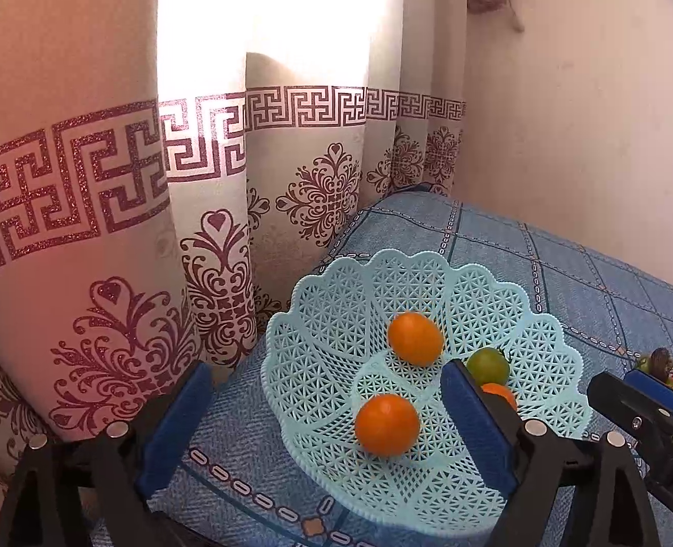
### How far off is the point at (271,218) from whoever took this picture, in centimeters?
38.7 centimeters

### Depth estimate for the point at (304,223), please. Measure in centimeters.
39.4 centimeters

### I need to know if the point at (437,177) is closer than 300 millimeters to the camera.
no

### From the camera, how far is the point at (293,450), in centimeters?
12.2 centimeters

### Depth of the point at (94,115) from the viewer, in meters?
0.079 meters

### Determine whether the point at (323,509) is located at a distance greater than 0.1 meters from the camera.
yes

